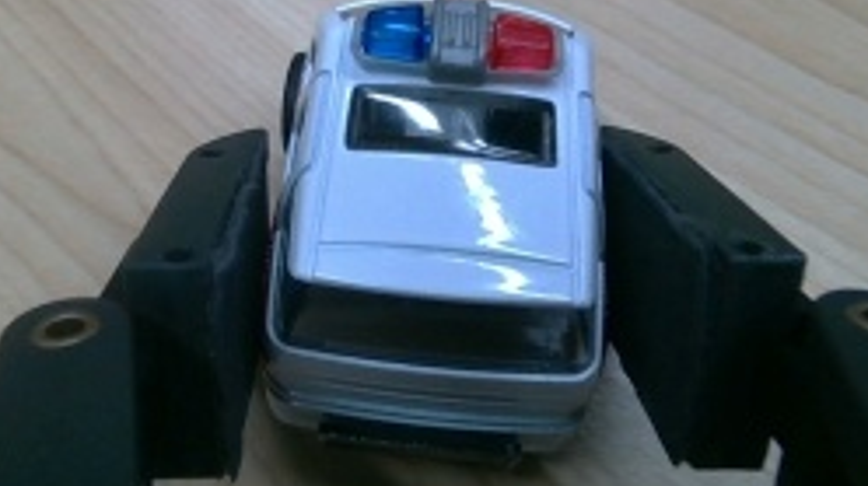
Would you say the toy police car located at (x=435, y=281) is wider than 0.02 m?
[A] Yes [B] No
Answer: A
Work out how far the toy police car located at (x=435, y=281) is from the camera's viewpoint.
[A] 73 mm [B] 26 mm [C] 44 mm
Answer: A
